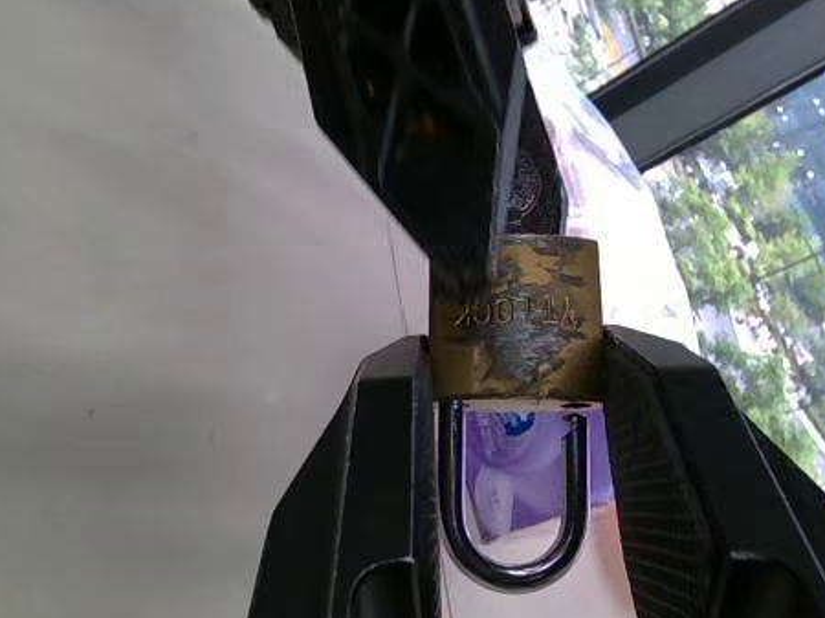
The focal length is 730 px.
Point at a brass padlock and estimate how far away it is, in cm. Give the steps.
Pixel: (519, 347)
Endpoints: (431, 322), (600, 322)
Apparent size = 600 − 431 = 169 px
Physical size ≈ 2.3 cm
Depth = focal length × physical size / apparent size = 730 × 2.3 / 169 = 9.9 cm
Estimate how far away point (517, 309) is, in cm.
10.0
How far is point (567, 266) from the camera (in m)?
0.100
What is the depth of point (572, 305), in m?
0.100
